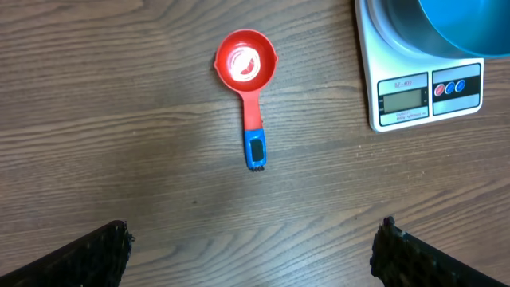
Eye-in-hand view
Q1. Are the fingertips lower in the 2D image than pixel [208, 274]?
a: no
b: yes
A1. a

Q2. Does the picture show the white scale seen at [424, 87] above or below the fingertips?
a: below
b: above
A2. b

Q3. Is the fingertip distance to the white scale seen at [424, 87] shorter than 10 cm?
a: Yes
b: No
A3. b

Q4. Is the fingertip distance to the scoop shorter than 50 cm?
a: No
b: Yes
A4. b

